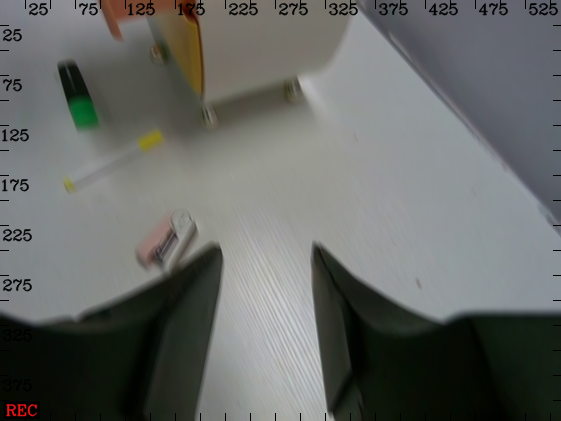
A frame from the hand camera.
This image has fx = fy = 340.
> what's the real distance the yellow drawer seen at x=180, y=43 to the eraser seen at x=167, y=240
About 196 mm.
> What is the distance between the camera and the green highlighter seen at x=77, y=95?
Its depth is about 426 mm.
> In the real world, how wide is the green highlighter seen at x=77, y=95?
27 mm, roughly.
